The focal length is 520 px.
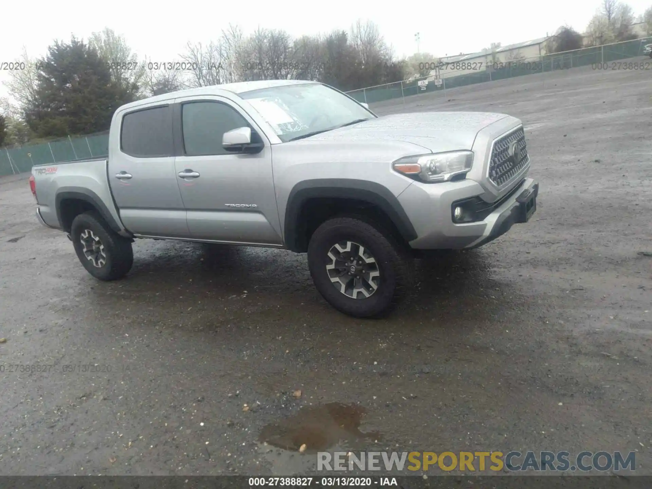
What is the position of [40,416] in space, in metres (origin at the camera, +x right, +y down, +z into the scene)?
(-2.05, 1.24, 3.72)

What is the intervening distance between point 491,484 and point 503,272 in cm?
263

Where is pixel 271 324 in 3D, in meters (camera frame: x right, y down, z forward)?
(-0.48, 0.71, 4.57)

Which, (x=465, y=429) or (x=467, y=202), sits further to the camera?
(x=467, y=202)

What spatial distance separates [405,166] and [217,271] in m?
3.27

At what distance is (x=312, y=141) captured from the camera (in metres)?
4.24

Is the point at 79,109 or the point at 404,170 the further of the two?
the point at 79,109

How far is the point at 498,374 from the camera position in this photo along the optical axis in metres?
3.39

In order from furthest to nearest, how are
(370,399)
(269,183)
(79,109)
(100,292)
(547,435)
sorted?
(79,109) > (100,292) > (269,183) > (370,399) > (547,435)

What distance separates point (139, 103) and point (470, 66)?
132ft

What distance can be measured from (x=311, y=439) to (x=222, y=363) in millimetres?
1243

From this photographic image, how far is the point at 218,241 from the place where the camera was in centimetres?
504

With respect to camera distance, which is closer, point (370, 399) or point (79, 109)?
point (370, 399)

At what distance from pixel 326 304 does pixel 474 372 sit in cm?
170

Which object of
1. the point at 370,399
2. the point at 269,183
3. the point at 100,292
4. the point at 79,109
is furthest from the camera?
the point at 79,109

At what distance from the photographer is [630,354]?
11.1 feet

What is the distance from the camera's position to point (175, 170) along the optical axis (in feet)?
16.5

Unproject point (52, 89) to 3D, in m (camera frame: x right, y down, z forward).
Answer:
(-21.22, -12.07, 40.25)

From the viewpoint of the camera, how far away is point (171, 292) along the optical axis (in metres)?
5.73

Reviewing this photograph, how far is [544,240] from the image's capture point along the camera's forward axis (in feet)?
18.4

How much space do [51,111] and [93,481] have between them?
43.4 m

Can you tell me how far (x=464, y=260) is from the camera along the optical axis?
5.33 metres

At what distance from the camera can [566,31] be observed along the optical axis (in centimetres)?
5497
